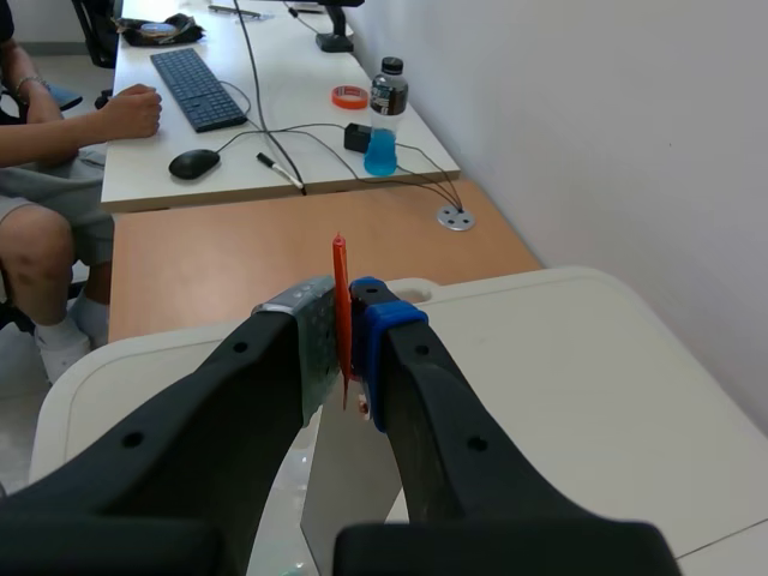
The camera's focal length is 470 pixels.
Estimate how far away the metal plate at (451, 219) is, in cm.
88.0
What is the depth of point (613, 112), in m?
0.630
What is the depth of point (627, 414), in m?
0.384
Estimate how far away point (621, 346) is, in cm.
43.4
